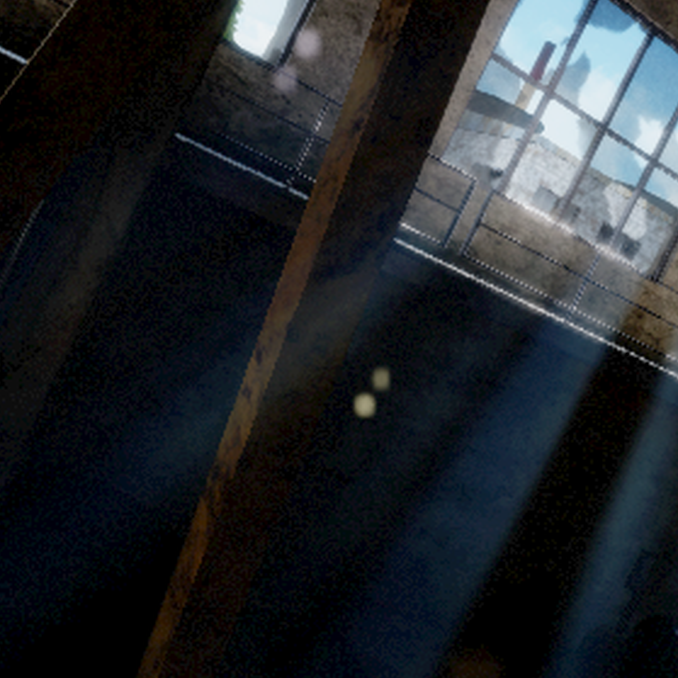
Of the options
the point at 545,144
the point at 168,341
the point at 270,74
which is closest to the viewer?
the point at 270,74

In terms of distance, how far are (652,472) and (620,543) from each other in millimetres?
1094

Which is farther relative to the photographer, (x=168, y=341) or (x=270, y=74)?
(x=168, y=341)

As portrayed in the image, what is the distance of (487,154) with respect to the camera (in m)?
38.2

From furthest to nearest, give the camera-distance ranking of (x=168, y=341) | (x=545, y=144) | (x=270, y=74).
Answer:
(x=545, y=144) → (x=168, y=341) → (x=270, y=74)

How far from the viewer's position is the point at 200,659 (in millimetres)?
4491

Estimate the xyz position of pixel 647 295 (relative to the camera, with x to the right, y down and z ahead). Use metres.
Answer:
(3.95, -0.61, 9.95)

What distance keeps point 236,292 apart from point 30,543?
2.99 meters

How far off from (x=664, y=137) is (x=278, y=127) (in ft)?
16.4

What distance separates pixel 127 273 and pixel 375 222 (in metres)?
4.51

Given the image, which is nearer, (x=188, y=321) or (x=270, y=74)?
(x=270, y=74)

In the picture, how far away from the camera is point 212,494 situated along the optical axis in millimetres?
4134

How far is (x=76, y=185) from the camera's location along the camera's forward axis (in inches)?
158

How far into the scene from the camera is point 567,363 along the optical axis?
981 cm

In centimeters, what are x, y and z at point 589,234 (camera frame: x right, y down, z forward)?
(1231, -532, 3787)

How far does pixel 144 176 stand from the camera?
4120 millimetres

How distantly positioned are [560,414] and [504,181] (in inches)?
126

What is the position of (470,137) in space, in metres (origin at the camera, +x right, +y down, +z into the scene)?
(6.91, -10.78, 39.96)

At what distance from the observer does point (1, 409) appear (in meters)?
4.28

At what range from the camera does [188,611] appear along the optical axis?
428cm

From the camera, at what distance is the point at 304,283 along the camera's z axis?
11.4 feet

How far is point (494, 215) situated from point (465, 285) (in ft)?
9.84
